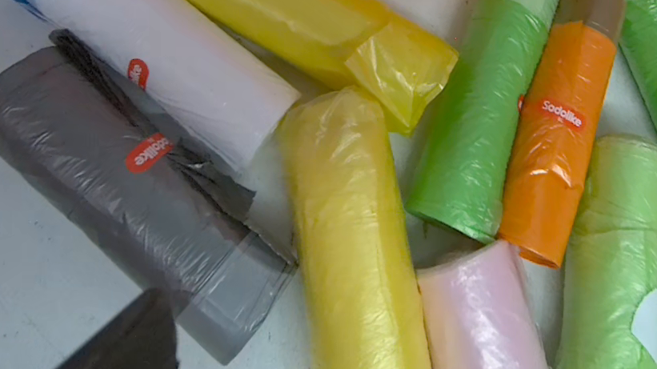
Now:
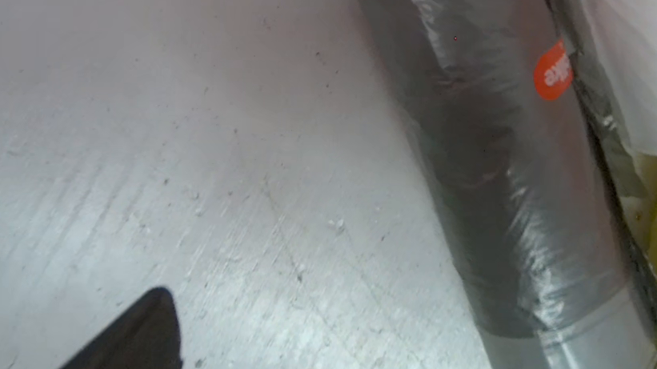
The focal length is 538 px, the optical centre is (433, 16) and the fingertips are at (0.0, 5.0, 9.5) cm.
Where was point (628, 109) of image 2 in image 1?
[218, 150]
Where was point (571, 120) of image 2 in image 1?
[167, 175]
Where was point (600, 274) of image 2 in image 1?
[217, 248]
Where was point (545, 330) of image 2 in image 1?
[193, 295]
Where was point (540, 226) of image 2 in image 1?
[160, 241]
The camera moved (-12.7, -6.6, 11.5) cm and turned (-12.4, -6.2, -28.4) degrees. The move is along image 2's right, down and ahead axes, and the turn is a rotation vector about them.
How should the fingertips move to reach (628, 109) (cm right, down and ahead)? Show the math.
In image 1: (218, 150)
Lens distortion: small
Without the rotation = (218, 150) rotated by (12.4, 6.2, 28.4) degrees = (275, -65)
Parallax in x = 275 - 628 = -353 px
Pixels from centre = 275 - 433 = -158 px
Depth = (focal length * move right - pixels from centre * move ahead) / parallax = (538 * (-12.7) - (-158) * 11.5) / (-353) = (-6832.6 - (-1817)) / (-353) = -5015.6 / (-353) = 14.2 cm
Right of the camera ≈ 5.2 cm
Down from the camera ≈ 2.3 cm
Offset = (right, down, depth) - fingertips = (5.2, 2.3, 14.2) - (0.0, 5.0, 9.5) = (5.2, -2.7, 4.7) cm
Would closing now pinch that exact spot? no
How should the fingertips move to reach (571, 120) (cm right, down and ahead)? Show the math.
In image 1: (167, 175)
Lens distortion: small
Without the rotation = (167, 175) rotated by (12.4, 6.2, 28.4) degrees = (224, -67)
Parallax in x = 224 - 571 = -347 px
Pixels from centre = 224 - 433 = -209 px
Depth = (focal length * move right - pixels from centre * move ahead) / parallax = (538 * (-12.7) - (-209) * 11.5) / (-347) = (-6832.6 - (-2403.5)) / (-347) = -4429.1 / (-347) = 12.8 cm
Right of the camera ≈ 3.3 cm
Down from the camera ≈ 2.3 cm
Offset = (right, down, depth) - fingertips = (3.3, 2.3, 12.8) - (0.0, 5.0, 9.5) = (3.3, -2.7, 3.3) cm
Would closing now pinch that exact spot? no
